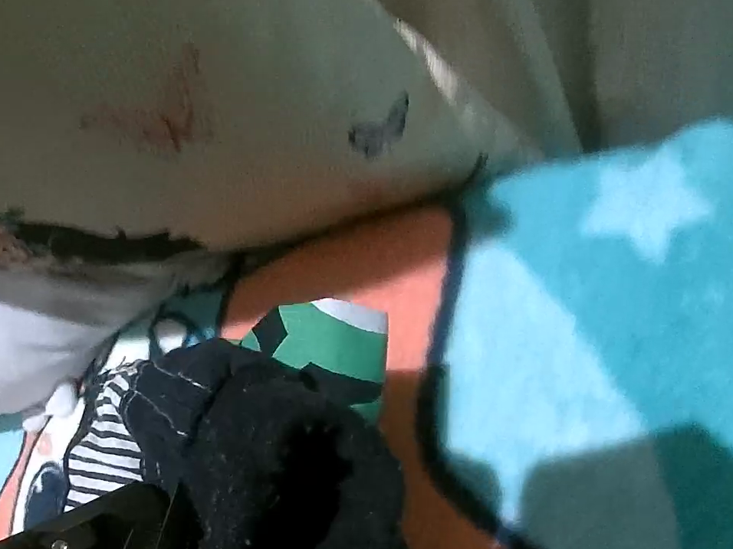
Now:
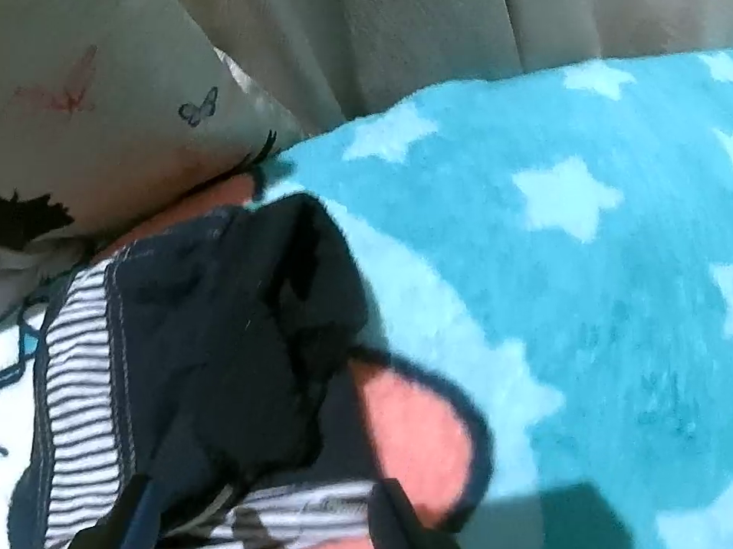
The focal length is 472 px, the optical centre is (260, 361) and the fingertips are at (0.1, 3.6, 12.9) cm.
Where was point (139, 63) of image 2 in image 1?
[276, 69]
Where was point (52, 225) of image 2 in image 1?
[181, 249]
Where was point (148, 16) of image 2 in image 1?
out of view
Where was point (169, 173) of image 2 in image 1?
[334, 202]
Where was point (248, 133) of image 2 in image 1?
[450, 159]
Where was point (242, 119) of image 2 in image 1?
[443, 141]
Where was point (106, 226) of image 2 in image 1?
[256, 246]
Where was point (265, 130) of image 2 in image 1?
[474, 153]
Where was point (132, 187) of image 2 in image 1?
[282, 216]
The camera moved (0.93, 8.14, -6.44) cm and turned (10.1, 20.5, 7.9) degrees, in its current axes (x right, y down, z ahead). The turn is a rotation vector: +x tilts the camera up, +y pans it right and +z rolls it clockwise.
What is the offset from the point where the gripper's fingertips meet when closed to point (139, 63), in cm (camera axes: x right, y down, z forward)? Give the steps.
In image 1: (276, 69)
Lens distortion: too large to triangulate
Depth: about 18.4 cm
Right of the camera: about -5.7 cm
Down from the camera: about -14.0 cm
Offset = (right, down, depth) - fingertips = (-5.7, -14.0, 18.4) - (0.1, 3.6, 12.9) = (-5.8, -17.6, 5.5) cm
Between the fingers? no
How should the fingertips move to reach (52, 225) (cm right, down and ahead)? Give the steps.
In image 1: (181, 249)
Lens distortion: too large to triangulate
Depth: about 26.9 cm
Right of the camera: about -13.2 cm
Down from the camera: about -8.6 cm
Offset = (right, down, depth) - fingertips = (-13.2, -8.6, 26.9) - (0.1, 3.6, 12.9) = (-13.3, -12.2, 14.0) cm
Between the fingers? no
